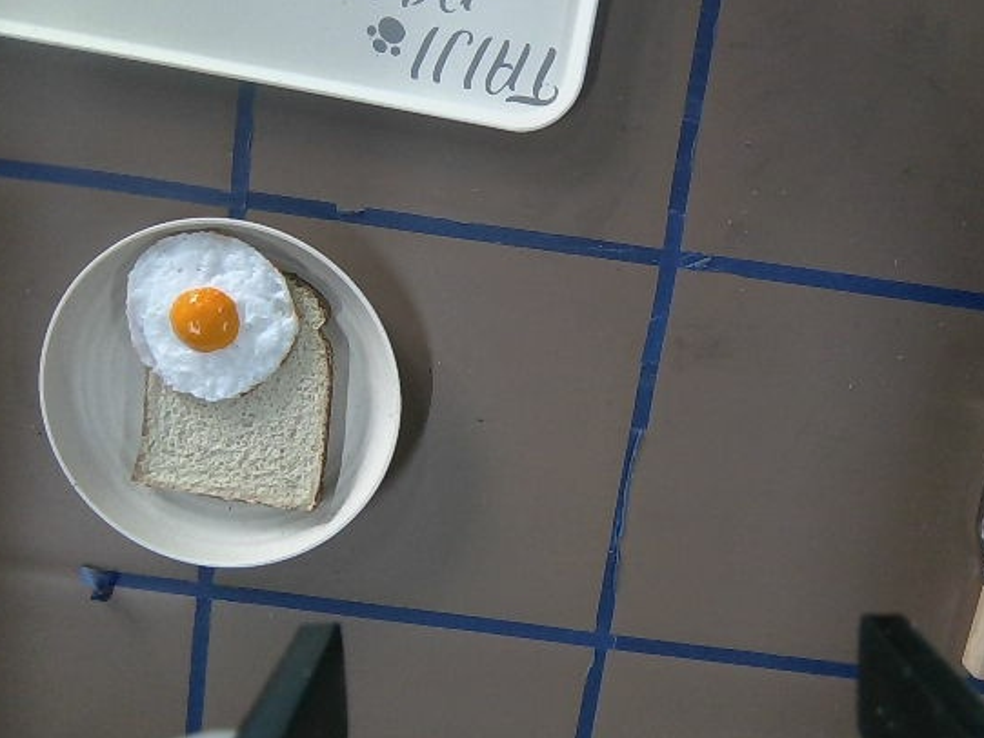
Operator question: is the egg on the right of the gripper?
no

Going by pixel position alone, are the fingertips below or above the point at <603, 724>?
above

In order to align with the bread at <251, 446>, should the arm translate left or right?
left

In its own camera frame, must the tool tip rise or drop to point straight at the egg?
up

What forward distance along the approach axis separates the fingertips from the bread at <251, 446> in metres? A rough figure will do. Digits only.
0.32

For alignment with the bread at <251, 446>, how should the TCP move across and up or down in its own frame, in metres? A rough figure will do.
left by 0.17, down by 0.04

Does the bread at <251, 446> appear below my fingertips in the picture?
no

